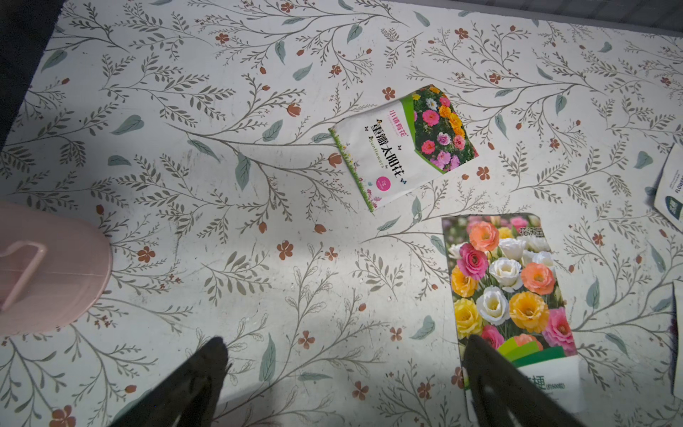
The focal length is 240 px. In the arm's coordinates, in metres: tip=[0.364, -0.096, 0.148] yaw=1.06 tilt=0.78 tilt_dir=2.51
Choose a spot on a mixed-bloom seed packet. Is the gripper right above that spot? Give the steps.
Mixed-bloom seed packet: pixel (506, 288)
Going straight down, the gripper lands at: (324, 316)
Offset right in the image ≈ 0.186 m
Offset up in the image ≈ 0.023 m
Image right, in the arm's axes = (cos(yaw), sin(yaw)) = (cos(1.06), sin(1.06)) = (0.489, 0.872)
Image up, in the arm's axes = (-sin(yaw), cos(yaw)) = (-0.872, 0.489)
Move = offset right × image right + offset up × image up = 0.186 × (0.489, 0.872) + 0.023 × (-0.872, 0.489) = (0.071, 0.173) m
Target = tip + move = (0.364, -0.096) + (0.071, 0.173) = (0.435, 0.077) m
Distance to move = √(0.071² + 0.173²) = 0.187 m
Lined up (within 0.02 m)? 0.187 ≥ 0.02, so no
